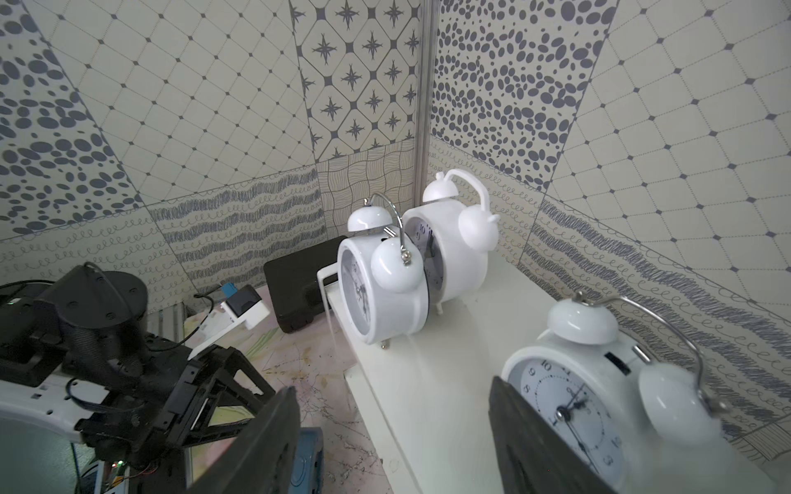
[request] Which way is the white clock at pixel <451, 230> from the fingertips, left or right, and how far?
1) 2 inches right 2) 2 inches left
[reply] 1)
[request] Would moving the gripper 4.2 inches in its pointing direction leave it still before the white clock at pixel <451, 230>?
1) No 2) Yes
[reply] 2)
